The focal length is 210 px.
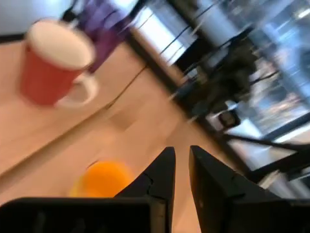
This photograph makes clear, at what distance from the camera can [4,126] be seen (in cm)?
29.1

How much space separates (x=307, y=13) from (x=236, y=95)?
6.015ft

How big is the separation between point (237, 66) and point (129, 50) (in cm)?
35.5

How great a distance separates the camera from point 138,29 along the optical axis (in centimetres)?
77.5

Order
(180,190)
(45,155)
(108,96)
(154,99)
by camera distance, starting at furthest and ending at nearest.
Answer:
(154,99) > (108,96) > (45,155) > (180,190)

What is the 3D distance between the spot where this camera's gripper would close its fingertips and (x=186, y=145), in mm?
536

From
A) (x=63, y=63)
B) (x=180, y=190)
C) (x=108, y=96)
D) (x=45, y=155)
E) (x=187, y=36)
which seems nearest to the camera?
(x=180, y=190)

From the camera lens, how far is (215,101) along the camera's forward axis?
0.506m

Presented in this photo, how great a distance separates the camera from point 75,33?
0.322m

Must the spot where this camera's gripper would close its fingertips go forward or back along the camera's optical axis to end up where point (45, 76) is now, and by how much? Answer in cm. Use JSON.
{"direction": "forward", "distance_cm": 18.3}

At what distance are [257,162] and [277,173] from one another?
0.254 feet

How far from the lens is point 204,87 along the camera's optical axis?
1.725ft

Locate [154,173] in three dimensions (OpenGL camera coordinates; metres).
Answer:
(0.000, -0.020, -0.072)

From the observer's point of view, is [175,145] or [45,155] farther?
[175,145]

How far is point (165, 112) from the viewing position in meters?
0.651

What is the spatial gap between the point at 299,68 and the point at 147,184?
7.836 feet

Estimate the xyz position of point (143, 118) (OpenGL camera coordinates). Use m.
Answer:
(-0.031, -0.006, -0.569)

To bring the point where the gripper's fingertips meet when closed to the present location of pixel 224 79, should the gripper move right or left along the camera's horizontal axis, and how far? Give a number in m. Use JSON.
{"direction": "right", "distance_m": 0.164}

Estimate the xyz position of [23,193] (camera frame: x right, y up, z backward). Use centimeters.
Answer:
(-19.1, -11.2, -30.2)

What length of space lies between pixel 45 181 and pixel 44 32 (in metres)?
0.223

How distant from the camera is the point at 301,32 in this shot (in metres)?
1.825

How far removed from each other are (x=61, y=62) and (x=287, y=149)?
2.412ft

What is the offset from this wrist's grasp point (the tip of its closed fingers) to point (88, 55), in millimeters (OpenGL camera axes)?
(-112, 113, -208)

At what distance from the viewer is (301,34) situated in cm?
183.0

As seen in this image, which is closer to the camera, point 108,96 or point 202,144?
point 108,96

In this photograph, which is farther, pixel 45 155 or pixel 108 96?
pixel 108 96

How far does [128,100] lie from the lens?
570 millimetres
